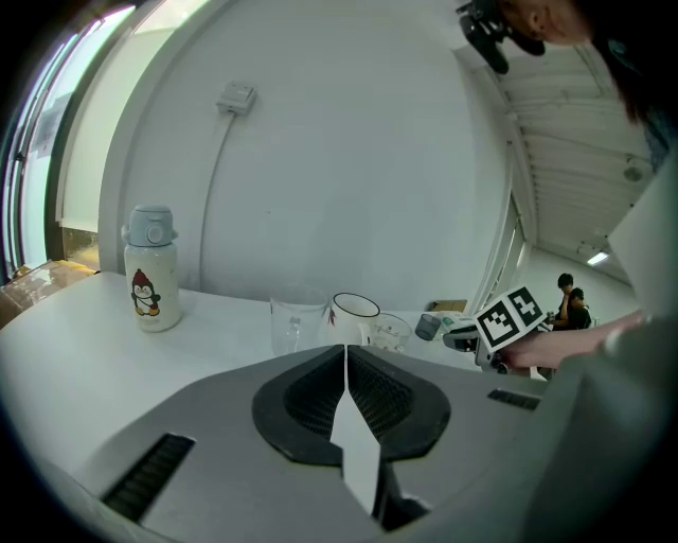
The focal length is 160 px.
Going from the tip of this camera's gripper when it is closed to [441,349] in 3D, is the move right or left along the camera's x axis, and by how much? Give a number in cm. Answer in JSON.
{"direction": "right", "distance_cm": 23.7}

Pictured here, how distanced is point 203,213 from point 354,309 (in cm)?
44.5

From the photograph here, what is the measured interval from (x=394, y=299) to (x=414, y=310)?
0.669ft

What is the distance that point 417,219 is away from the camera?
62.2 cm

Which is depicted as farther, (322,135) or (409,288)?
(409,288)

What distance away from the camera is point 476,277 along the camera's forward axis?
1.118 meters

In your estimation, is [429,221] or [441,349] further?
[429,221]

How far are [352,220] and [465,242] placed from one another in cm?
84.3

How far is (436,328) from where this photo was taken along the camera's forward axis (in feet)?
1.165

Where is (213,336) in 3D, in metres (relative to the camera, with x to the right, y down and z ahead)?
(-0.208, 0.109, 0.208)

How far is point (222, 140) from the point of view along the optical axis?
291 millimetres

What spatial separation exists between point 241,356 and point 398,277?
2.063 feet

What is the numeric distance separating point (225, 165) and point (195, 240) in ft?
0.700

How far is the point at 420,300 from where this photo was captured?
80.3 cm

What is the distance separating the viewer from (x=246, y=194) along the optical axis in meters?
0.367

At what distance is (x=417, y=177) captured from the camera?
1.841 ft

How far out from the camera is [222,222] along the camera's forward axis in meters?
0.363

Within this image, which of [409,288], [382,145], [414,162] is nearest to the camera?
[382,145]

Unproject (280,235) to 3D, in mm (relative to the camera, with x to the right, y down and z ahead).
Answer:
(-174, -97, 435)

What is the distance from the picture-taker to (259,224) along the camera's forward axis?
1.325 ft

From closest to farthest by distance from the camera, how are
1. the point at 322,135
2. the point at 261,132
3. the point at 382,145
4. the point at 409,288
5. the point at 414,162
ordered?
the point at 261,132 → the point at 322,135 → the point at 382,145 → the point at 414,162 → the point at 409,288

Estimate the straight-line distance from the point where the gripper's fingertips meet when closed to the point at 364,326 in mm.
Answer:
115

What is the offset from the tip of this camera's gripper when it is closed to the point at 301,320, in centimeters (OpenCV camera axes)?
(-5.7, 1.0, 8.0)

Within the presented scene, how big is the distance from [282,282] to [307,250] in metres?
0.127

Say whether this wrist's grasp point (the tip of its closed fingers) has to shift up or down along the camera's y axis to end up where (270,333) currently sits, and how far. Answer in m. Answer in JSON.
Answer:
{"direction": "down", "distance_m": 0.063}

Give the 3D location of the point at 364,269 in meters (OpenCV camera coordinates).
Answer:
(0.088, 0.001, 0.584)

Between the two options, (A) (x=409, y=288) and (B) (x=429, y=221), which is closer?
(B) (x=429, y=221)
